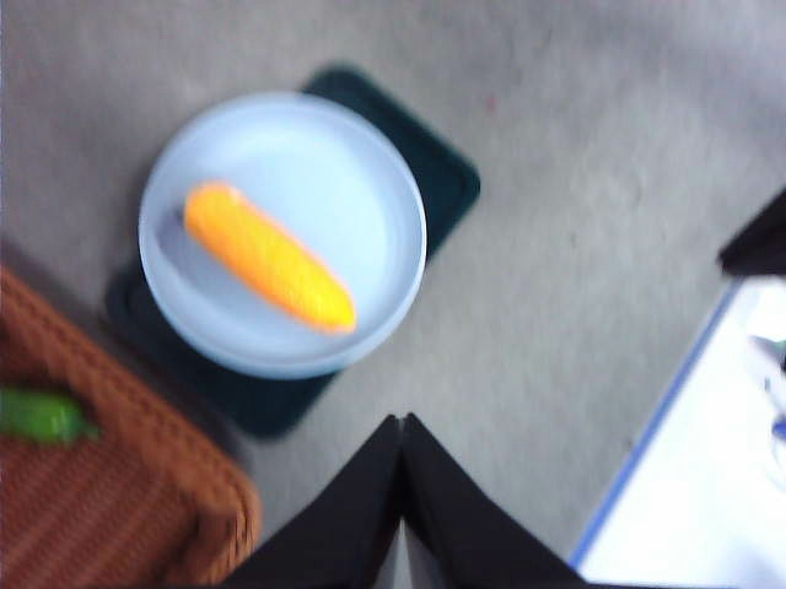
Along the camera's viewing axis, the brown wicker basket at column 145, row 503 is 37 cm out.
Going straight from the green pepper at column 39, row 416 to the yellow-orange corn at column 233, row 230 covers 16 cm.
Side to side, the width of the yellow-orange corn at column 233, row 230 is about 5 cm.
Measured point to point, the brown wicker basket at column 145, row 503 and the black tray at column 265, row 408 are 10 cm apart.
The estimate for the length of the yellow-orange corn at column 233, row 230 is 15 cm.
